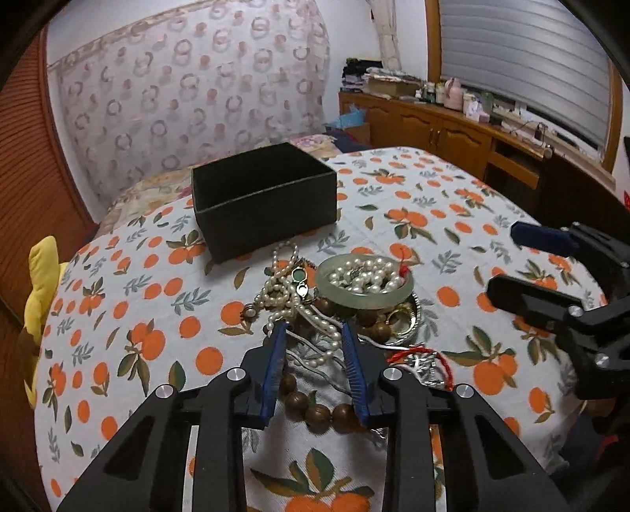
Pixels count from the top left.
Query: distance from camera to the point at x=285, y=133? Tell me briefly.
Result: 191.2 cm, roughly.
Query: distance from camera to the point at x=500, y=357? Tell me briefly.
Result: 12.9 cm, roughly.
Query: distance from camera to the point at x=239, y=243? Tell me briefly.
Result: 20.6 cm, roughly.
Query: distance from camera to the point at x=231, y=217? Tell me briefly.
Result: 18.5 cm, roughly.
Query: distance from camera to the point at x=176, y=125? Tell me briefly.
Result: 144.4 cm, roughly.
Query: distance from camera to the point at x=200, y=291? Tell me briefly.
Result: 18.9 cm, roughly.
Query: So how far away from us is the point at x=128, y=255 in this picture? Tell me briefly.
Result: I'd estimate 23.3 cm.
